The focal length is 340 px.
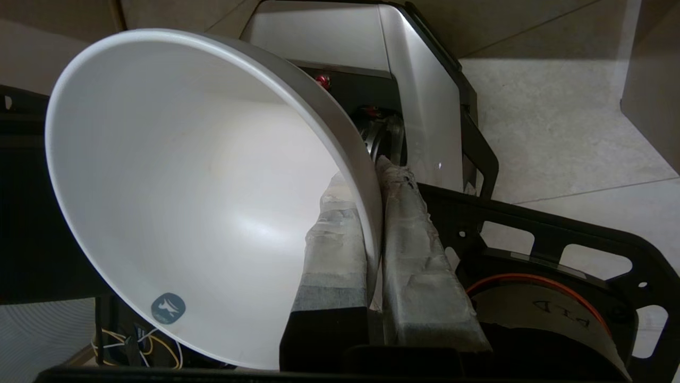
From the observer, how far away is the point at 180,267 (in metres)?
0.141

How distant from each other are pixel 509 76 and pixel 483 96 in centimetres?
5.7

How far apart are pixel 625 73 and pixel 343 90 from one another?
48.2 centimetres

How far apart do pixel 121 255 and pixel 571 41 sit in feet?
2.396

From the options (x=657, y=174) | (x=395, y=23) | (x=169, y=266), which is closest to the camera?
(x=169, y=266)

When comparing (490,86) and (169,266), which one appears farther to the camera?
(490,86)

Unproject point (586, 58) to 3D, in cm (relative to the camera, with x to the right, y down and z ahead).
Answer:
(42.7, -23.5, 59.2)

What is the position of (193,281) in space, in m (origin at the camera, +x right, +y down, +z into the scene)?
(-0.062, 0.037, 0.142)

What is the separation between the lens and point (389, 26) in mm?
492

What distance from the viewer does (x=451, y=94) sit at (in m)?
0.510

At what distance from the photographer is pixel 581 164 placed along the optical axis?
2.187ft

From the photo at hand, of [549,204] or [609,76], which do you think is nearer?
[609,76]

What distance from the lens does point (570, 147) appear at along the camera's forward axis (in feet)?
2.177

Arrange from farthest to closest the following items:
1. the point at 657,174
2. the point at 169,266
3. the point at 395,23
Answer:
the point at 657,174 → the point at 395,23 → the point at 169,266

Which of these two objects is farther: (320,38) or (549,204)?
(549,204)

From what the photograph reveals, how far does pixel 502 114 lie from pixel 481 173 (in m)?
0.219

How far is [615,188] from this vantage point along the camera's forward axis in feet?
2.155

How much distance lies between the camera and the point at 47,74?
3.066 ft

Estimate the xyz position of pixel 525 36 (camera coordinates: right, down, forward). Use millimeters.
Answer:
(335, -286, 622)

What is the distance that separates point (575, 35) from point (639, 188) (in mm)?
312

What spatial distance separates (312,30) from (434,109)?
232 mm

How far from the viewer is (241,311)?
5.55 inches

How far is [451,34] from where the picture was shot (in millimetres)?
676
